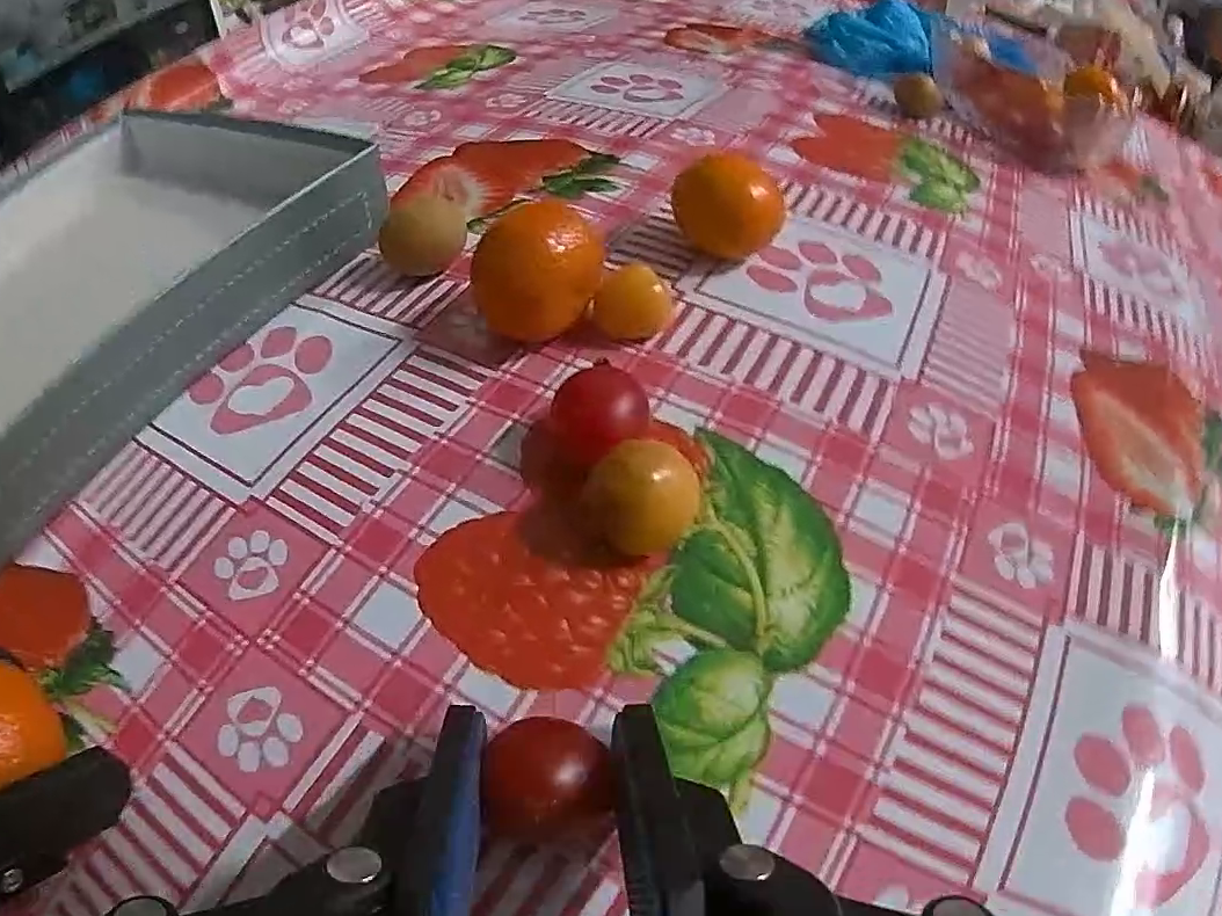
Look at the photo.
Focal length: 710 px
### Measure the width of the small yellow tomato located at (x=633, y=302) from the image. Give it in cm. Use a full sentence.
The estimated width of the small yellow tomato located at (x=633, y=302) is 2 cm.

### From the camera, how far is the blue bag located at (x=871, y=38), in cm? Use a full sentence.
Seen from the camera, the blue bag located at (x=871, y=38) lies at a depth of 31 cm.

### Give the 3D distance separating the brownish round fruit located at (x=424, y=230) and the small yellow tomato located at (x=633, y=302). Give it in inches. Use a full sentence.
The distance separating the brownish round fruit located at (x=424, y=230) and the small yellow tomato located at (x=633, y=302) is roughly 3 in.

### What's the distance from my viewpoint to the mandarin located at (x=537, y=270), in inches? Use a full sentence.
From where the picture was taken, the mandarin located at (x=537, y=270) is about 7 in away.

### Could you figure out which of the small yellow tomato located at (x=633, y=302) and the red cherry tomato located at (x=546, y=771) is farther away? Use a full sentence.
Between the small yellow tomato located at (x=633, y=302) and the red cherry tomato located at (x=546, y=771), the one lying at greater depth is the small yellow tomato.

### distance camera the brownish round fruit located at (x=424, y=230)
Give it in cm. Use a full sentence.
The brownish round fruit located at (x=424, y=230) appears at a camera distance of 20 cm.

